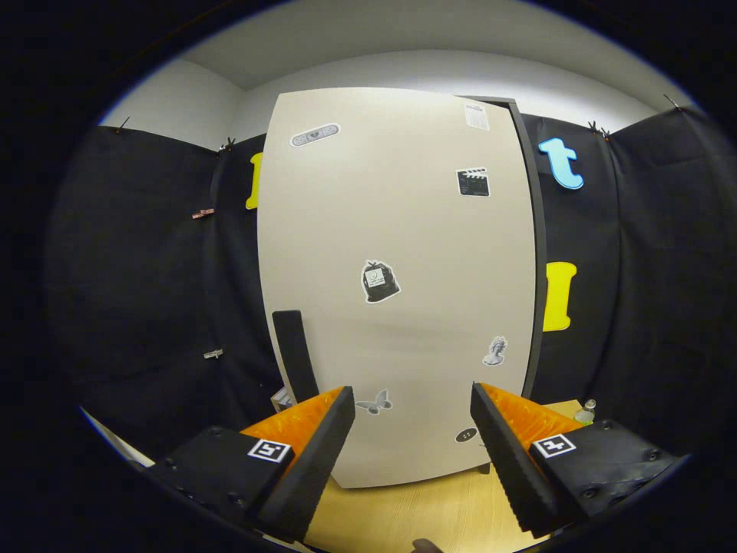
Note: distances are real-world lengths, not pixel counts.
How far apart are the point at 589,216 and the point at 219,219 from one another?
1.454 metres

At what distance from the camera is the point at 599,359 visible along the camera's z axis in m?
0.645

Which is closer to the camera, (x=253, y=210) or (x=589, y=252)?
(x=589, y=252)

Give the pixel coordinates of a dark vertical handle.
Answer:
(295,355)

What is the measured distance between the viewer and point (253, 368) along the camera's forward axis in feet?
2.914

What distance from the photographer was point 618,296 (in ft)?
1.961

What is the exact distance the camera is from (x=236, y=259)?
902 millimetres

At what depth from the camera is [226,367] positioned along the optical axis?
2.869ft

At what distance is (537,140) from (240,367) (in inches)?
60.69

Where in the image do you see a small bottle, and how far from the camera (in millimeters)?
(587, 412), 322 millimeters

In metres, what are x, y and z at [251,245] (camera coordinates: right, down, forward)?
(-0.453, -0.137, 0.887)

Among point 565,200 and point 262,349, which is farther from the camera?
point 262,349

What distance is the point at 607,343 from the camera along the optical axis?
2.044 ft

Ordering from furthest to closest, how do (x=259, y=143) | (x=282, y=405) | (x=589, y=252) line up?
1. (x=259, y=143)
2. (x=589, y=252)
3. (x=282, y=405)

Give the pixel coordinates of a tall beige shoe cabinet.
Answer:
[397, 253]

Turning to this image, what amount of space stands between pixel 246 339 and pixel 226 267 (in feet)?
1.088

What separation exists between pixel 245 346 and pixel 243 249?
430mm

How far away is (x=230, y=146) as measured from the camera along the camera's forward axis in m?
0.919

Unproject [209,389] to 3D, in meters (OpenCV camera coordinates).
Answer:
(-0.695, 0.517, 0.793)

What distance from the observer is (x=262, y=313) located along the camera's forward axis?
0.878 meters
